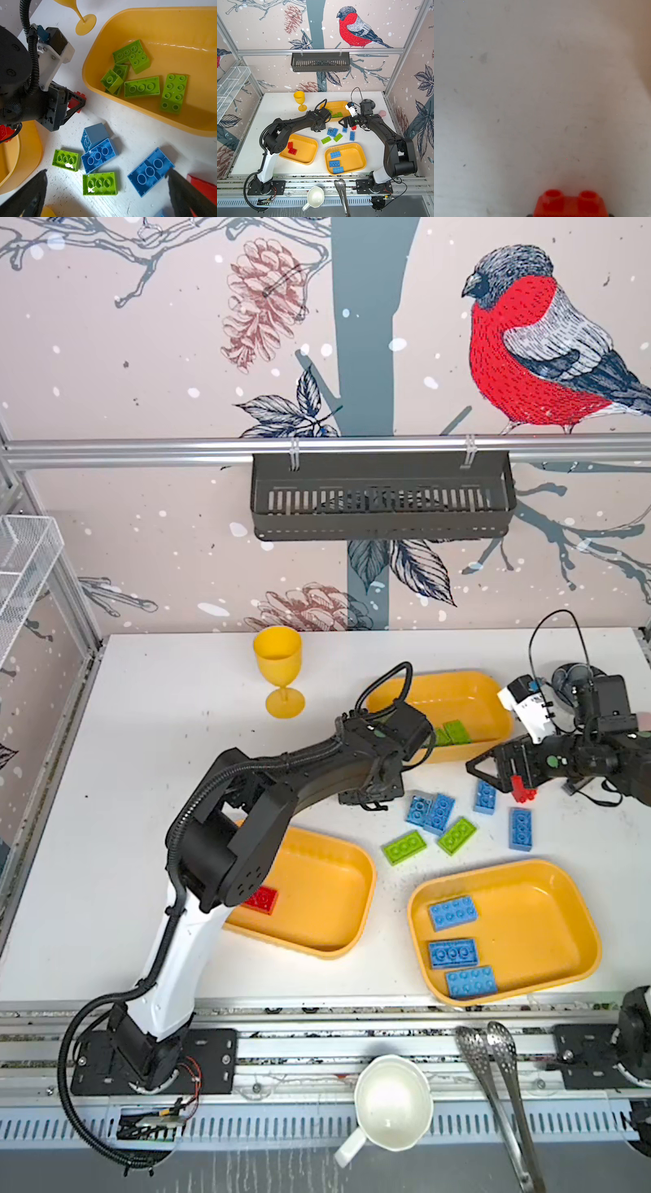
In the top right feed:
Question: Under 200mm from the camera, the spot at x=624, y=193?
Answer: yep

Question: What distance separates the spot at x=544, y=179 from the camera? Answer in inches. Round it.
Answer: Looks like 4in.

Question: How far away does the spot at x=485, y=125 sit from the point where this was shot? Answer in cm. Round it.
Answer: Estimated at 10cm.

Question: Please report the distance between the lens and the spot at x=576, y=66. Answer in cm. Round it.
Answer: Its depth is about 9cm.

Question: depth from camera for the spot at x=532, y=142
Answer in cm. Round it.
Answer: Depth: 10cm.

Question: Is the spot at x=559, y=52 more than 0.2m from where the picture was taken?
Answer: nope

